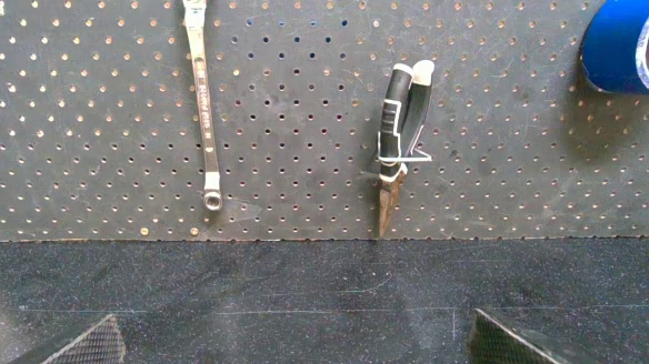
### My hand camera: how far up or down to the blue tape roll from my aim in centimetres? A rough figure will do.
Up 6 cm.

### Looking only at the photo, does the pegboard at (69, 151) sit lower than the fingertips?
No.

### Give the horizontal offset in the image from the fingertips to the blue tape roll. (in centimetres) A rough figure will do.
Right 24 cm.

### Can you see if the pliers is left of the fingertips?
No.

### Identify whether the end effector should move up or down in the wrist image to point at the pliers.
Up.

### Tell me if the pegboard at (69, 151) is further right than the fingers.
No.

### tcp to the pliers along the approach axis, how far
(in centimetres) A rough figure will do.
Approx. 25 cm.

